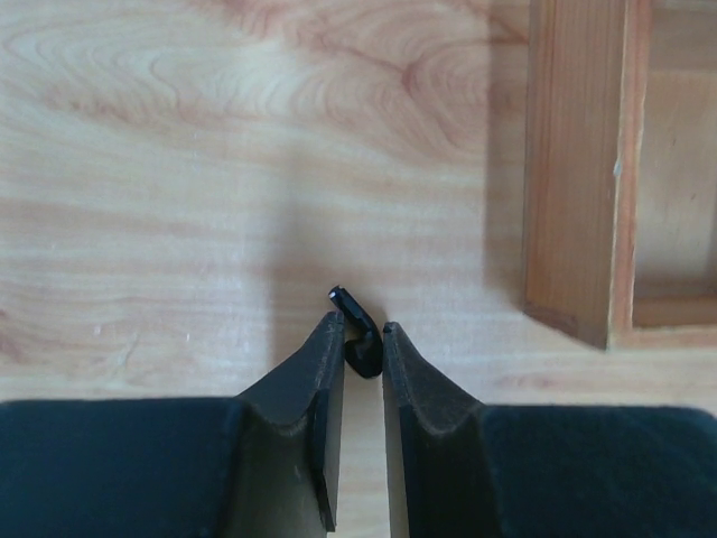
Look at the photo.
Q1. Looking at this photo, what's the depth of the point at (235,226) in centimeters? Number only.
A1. 14.5

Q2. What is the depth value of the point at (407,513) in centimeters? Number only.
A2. 6.7

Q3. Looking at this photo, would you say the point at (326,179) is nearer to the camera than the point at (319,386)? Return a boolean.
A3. False

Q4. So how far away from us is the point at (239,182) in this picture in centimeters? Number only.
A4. 14.4

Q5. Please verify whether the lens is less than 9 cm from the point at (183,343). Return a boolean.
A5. False

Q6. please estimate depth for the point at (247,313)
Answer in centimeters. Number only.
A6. 14.9

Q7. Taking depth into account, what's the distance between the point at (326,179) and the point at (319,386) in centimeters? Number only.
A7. 8.1

